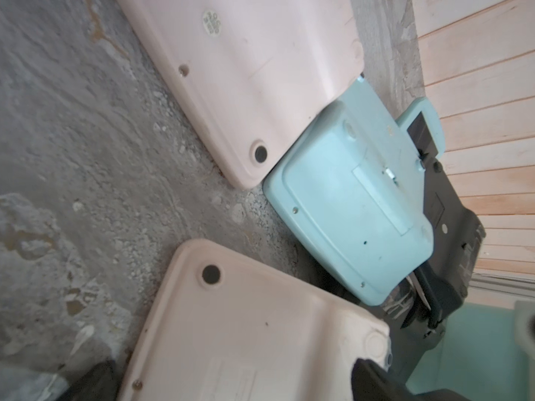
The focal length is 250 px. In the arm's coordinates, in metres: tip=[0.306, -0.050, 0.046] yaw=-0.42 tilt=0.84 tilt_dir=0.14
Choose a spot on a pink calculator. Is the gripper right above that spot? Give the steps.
Pink calculator: pixel (231, 347)
Spot straight below the gripper: (217, 358)
Error right in the picture ≈ 0.006 m
Error up in the picture ≈ 0.003 m
Picture right, in the arm's axes = (cos(yaw), sin(yaw)) = (cos(-0.42), sin(-0.42)) = (0.913, -0.408)
Picture up, in the arm's axes = (-sin(yaw), cos(yaw)) = (0.408, 0.913)
Move = error right × picture right + error up × picture up = 0.006 × (0.913, -0.408) + 0.003 × (0.408, 0.913) = (0.007, 0.000) m
Goal = tip + move = (0.306, -0.050) + (0.007, 0.000) = (0.313, -0.050) m
Distance to move = √(0.007² + 0.000²) = 0.007 m
Lined up (within 0.02 m)? 0.007 < 0.02, so yes
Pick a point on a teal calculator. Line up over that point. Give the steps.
Teal calculator: pixel (347, 217)
Spot straight below the gripper: (217, 358)
Error right in the picture ≈ 0.088 m
Error up in the picture ≈ 0.053 m
Picture right, in the arm's axes = (cos(yaw), sin(yaw)) = (cos(-0.42), sin(-0.42)) = (0.913, -0.408)
Picture up, in the arm's axes = (-sin(yaw), cos(yaw)) = (0.408, 0.913)
Move = error right × picture right + error up × picture up = 0.088 × (0.913, -0.408) + 0.053 × (0.408, 0.913) = (0.102, 0.012) m
Goal = tip + move = (0.306, -0.050) + (0.102, 0.012) = (0.408, -0.038) m
Distance to move = √(0.102² + 0.012²) = 0.103 m
Lined up already (within 0.02 m)? 0.103 ≥ 0.02, so no
